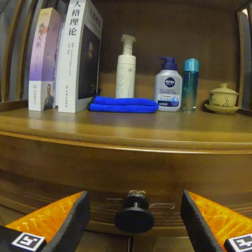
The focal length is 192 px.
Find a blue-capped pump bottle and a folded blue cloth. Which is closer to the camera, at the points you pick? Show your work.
Blue-capped pump bottle: pixel (168, 86), depth: about 41.2 cm
Folded blue cloth: pixel (123, 102), depth: about 37.2 cm
Compare the depths: 37.2 < 41.2
Closer: folded blue cloth
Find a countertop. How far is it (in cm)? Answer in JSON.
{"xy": [136, 130], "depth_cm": 23.5}
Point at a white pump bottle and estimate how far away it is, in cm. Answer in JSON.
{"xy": [125, 68], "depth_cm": 42.2}
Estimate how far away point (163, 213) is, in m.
0.191
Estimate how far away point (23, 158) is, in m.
0.189
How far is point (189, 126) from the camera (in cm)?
27.7
